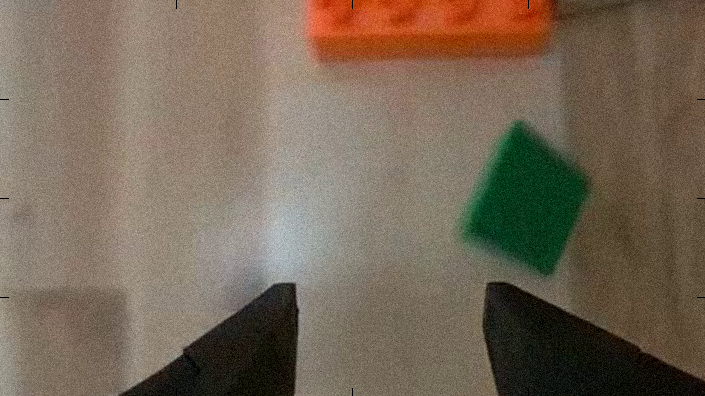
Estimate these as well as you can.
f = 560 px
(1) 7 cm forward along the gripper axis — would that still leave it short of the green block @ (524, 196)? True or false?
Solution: false
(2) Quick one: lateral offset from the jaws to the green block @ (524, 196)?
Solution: Just about 4 cm right.
